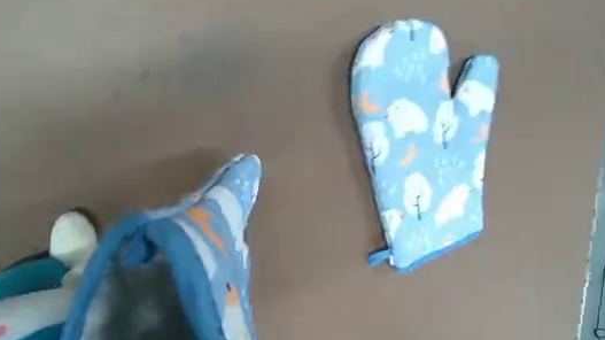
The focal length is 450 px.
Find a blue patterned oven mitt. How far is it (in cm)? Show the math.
Location: (423, 134)
Endpoints: (405, 272), (430, 24)
Apparent size = √((430 − 405)² + (272 − 24)²) = 249 px
Physical size ≈ 25.9 cm
Depth = focal length × physical size ÷ apparent size = 450 × 25.9 ÷ 249 = 46.8 cm
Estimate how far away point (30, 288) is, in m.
0.34
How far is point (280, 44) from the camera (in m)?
0.38
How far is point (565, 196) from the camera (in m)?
0.59
